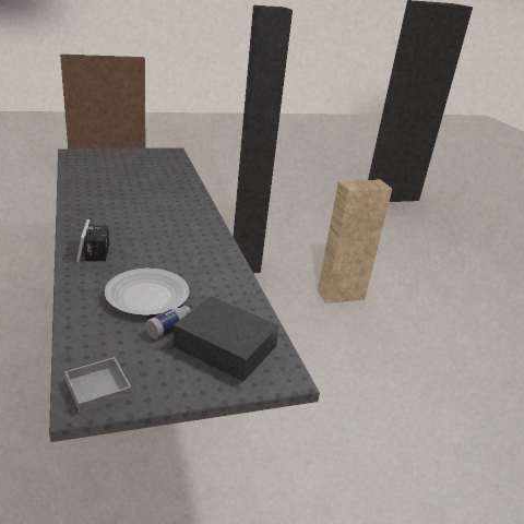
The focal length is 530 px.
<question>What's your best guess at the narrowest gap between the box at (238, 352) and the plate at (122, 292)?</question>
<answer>0.065 meters.</answer>
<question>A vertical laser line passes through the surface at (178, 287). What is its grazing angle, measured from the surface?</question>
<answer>66°.</answer>
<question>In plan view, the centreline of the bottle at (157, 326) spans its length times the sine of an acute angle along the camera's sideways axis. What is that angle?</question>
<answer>37°.</answer>
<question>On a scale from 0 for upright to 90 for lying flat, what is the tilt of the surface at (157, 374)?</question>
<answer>90°.</answer>
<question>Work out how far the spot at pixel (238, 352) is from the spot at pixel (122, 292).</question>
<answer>0.401 meters.</answer>
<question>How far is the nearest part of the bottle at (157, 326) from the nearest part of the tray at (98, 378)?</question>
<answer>0.118 meters.</answer>
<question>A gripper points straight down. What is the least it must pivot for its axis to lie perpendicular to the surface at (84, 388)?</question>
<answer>0°.</answer>
